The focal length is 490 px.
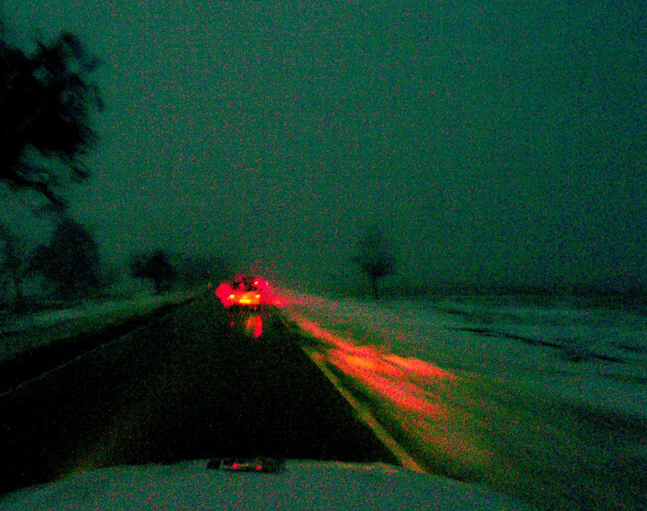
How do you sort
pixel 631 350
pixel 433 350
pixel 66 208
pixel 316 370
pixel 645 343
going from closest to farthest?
1. pixel 316 370
2. pixel 433 350
3. pixel 631 350
4. pixel 645 343
5. pixel 66 208

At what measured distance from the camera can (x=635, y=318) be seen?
2196cm

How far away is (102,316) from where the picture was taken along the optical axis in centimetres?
1770

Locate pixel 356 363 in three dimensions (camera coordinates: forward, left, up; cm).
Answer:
(846, -51, -183)

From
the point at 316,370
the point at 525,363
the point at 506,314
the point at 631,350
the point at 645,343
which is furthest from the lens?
the point at 506,314

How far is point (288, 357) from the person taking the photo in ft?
30.2

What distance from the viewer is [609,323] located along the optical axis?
20.4 m

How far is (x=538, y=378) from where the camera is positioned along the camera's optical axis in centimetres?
769

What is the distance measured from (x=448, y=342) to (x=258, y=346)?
4943 millimetres

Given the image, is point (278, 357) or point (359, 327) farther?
point (359, 327)

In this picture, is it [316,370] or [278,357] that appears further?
[278,357]

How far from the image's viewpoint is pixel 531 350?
11363mm

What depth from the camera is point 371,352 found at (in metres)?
9.58

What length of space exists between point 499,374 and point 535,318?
15.3 m

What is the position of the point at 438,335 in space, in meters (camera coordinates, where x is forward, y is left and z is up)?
(14.18, -3.05, -2.22)

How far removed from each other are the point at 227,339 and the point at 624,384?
783 cm

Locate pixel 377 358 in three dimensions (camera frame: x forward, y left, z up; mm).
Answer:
(8628, -872, -1773)

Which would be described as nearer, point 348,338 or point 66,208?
point 348,338

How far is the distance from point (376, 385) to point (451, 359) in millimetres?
2841

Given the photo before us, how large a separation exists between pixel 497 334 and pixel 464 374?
25.7ft

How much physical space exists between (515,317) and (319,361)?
50.2 ft

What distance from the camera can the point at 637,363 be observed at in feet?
33.4

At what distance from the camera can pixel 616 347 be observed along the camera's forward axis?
12.7 metres
